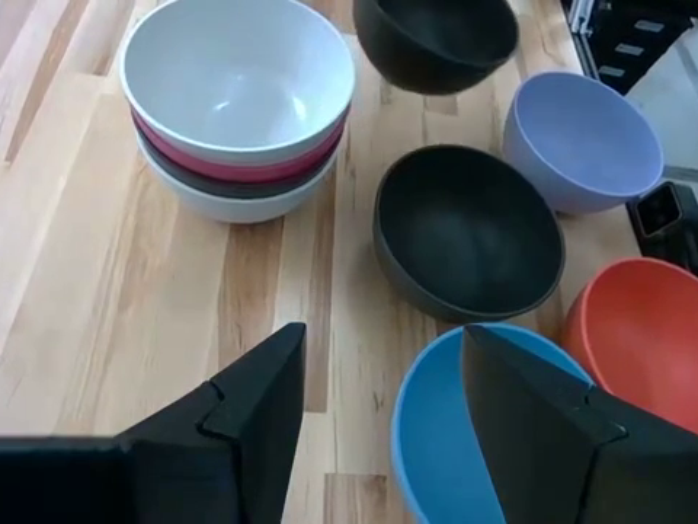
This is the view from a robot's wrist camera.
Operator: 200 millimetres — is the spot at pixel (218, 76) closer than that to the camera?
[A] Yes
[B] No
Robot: [B] No
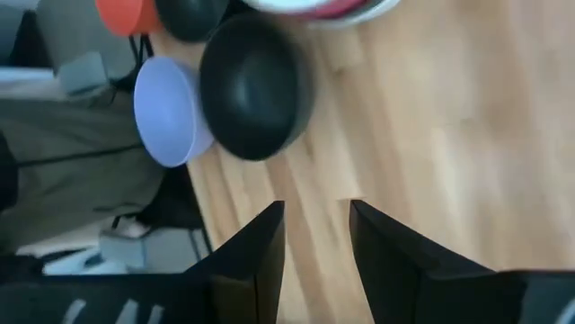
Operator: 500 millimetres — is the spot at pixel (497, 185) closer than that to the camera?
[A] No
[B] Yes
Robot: [B] Yes
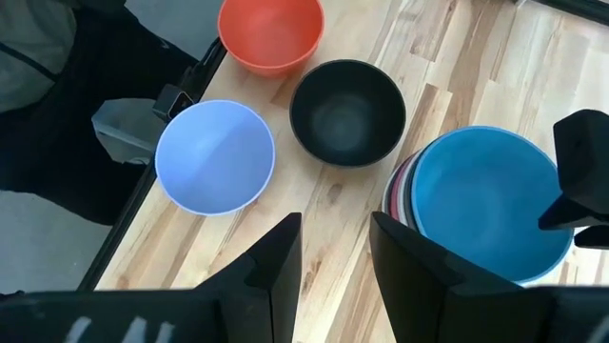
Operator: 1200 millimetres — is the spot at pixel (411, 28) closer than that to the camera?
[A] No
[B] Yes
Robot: [B] Yes
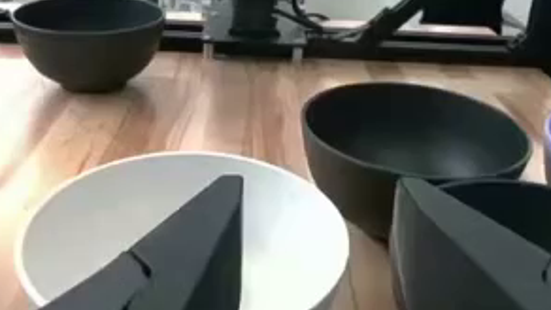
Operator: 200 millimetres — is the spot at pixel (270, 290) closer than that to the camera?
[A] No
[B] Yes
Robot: [A] No
